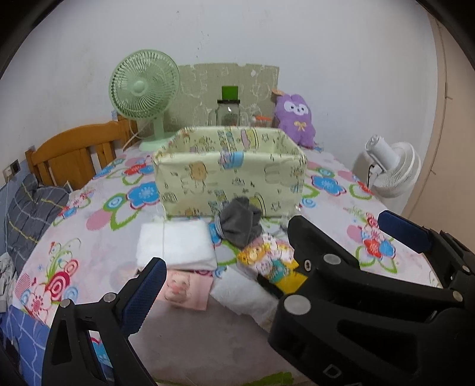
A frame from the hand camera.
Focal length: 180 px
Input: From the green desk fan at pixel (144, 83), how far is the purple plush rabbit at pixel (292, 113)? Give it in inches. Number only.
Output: 18.3
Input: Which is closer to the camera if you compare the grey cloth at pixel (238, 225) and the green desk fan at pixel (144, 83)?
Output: grey cloth
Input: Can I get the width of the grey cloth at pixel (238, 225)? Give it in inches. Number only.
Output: 1.9
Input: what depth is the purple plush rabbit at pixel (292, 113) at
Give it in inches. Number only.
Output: 21.0
